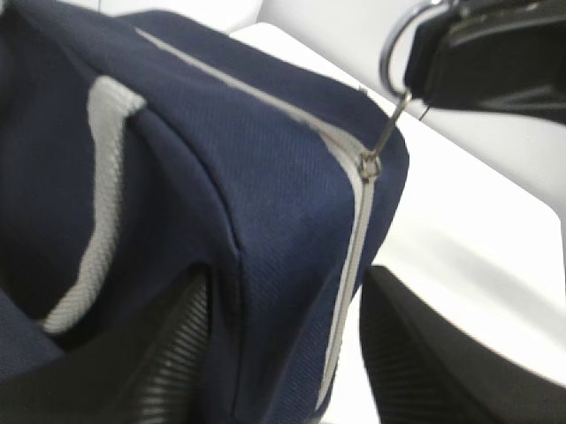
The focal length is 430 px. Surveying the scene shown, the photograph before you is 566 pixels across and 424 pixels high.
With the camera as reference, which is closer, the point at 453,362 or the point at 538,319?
the point at 453,362

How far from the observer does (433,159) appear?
0.669 m

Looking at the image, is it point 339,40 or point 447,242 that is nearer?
point 447,242

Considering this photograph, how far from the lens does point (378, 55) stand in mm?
740

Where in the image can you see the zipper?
(349, 266)

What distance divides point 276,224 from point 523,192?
2.346ft

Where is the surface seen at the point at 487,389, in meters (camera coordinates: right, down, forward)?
(0.029, 0.028, 0.063)

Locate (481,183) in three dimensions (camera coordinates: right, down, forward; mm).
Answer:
(306, -21, 677)

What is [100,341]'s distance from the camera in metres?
0.076

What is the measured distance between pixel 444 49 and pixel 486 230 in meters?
0.526

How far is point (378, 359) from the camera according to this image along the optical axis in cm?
10.5

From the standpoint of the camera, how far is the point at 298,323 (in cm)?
13.4

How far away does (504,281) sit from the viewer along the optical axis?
1.732ft

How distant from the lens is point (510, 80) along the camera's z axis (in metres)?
0.135

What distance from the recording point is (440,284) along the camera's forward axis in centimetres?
47.9

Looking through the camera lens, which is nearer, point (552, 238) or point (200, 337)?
point (200, 337)

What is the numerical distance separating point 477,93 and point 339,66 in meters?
0.687
